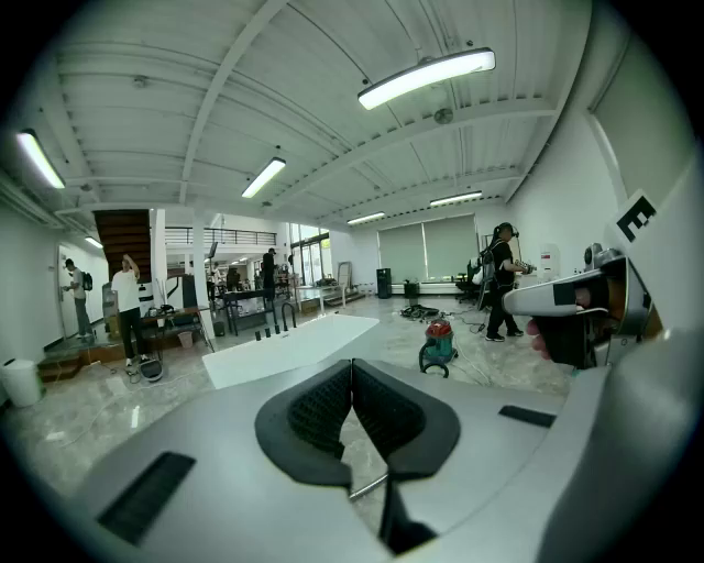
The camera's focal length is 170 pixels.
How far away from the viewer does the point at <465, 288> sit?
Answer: Its depth is about 4038 mm.
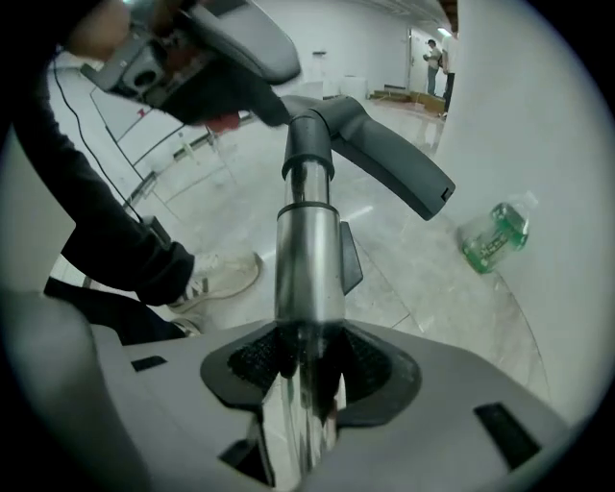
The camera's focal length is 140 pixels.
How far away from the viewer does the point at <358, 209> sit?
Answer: Its depth is about 379 mm.
